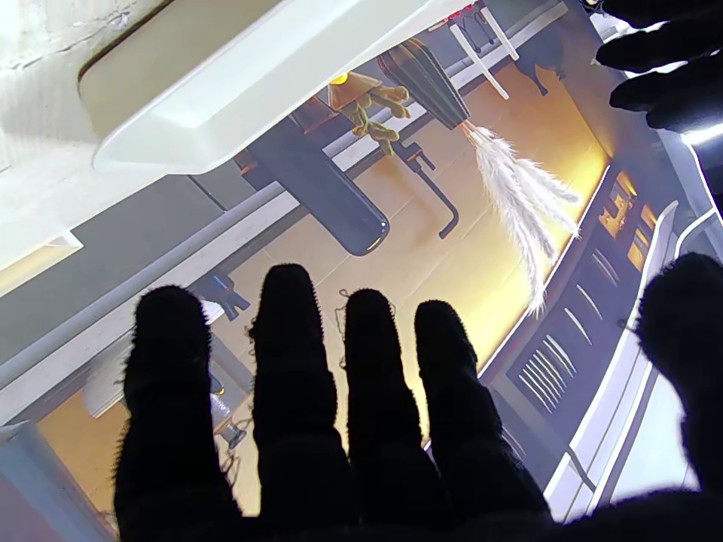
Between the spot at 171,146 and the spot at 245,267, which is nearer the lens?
The spot at 171,146.
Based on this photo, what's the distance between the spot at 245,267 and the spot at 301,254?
71mm.
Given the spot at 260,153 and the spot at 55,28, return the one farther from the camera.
The spot at 260,153.
